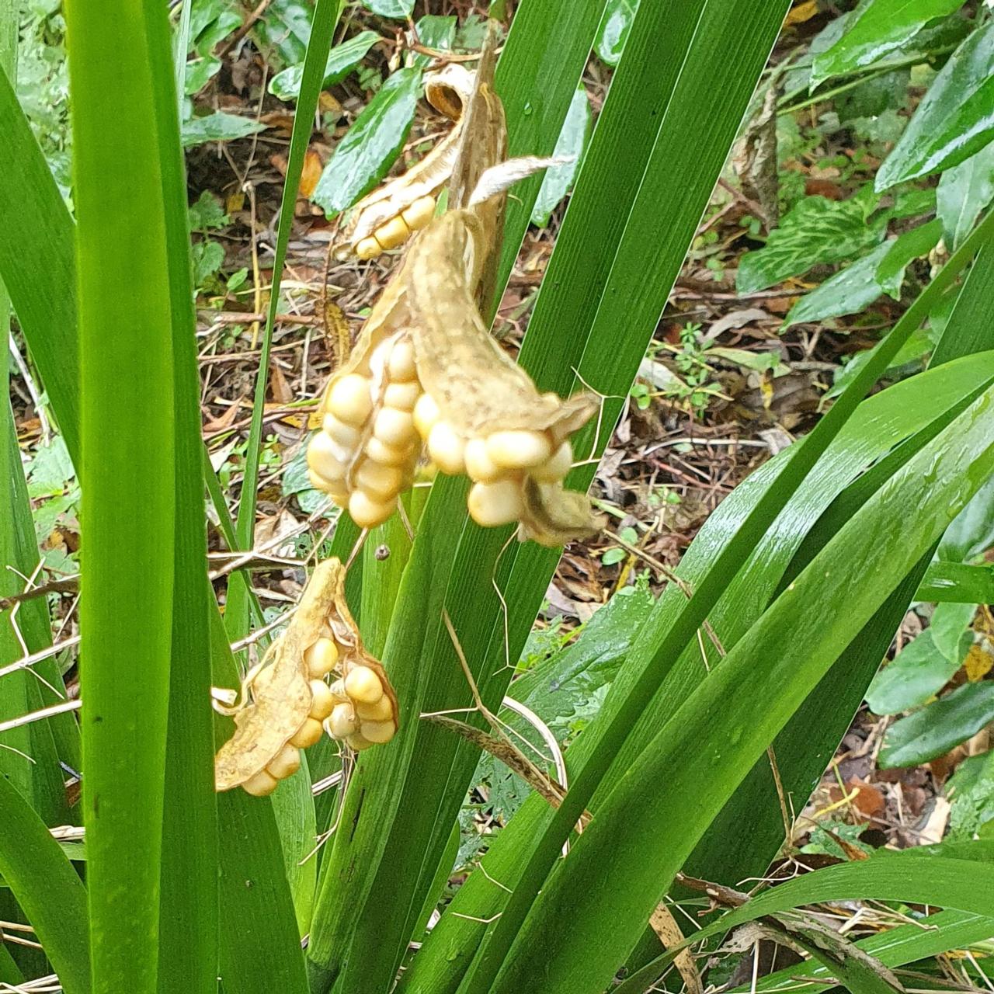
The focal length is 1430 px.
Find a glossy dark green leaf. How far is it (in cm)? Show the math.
Location: (865, 279)
Edges: (785, 326), (940, 233)
Span in the image = sqrt((940 - 785)^2 + (326 - 233)^2) = 181 px
True span ≈ 8.3 cm
Depth = focal length * true span / span in the image = 1430 * 8.3 / 181 = 65.6 cm
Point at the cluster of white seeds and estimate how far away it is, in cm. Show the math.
Location: (369, 436)
Edges: (353, 519), (393, 338)
Span in the image = sqrt((393 - 353)^2 + (519 - 338)^2) = 185 px
True span ≈ 3.1 cm
Depth = focal length * true span / span in the image = 1430 * 3.1 / 185 = 24.0 cm
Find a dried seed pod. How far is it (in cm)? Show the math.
Location: (300, 688)
Edges: (227, 789), (344, 568)
Span in the image = sqrt((344 - 227)^2 + (789 - 568)^2) = 250 px
True span ≈ 5.0 cm
Depth = focal length * true span / span in the image = 1430 * 5.0 / 250 = 28.6 cm
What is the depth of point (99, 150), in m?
0.20
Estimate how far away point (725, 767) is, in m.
0.29
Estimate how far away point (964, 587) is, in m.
0.46
